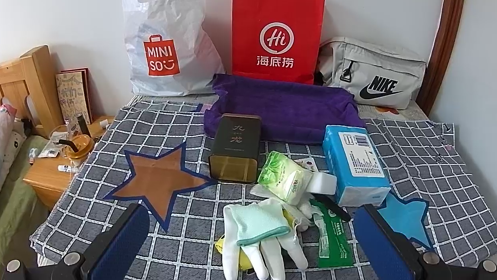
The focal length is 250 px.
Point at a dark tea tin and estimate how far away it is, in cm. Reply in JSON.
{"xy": [235, 146], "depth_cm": 39.7}
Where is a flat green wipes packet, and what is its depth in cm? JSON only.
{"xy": [332, 238], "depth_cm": 32.1}
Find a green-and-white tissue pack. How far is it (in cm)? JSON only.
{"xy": [284, 180], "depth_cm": 34.1}
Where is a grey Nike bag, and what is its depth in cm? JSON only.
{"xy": [376, 74], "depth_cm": 60.9}
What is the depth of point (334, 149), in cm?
41.7
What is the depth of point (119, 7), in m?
0.619
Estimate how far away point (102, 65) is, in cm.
73.5
